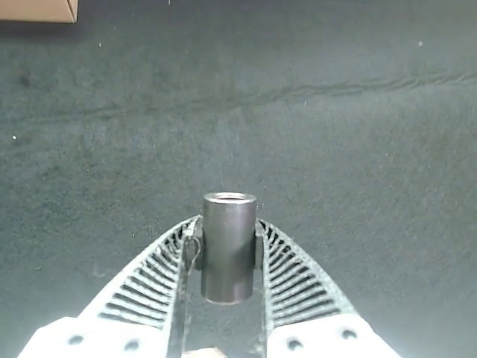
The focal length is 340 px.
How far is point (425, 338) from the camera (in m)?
0.282
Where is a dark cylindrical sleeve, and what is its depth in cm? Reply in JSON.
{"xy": [229, 254], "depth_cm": 12.0}
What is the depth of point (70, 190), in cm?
28.8
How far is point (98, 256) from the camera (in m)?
0.271
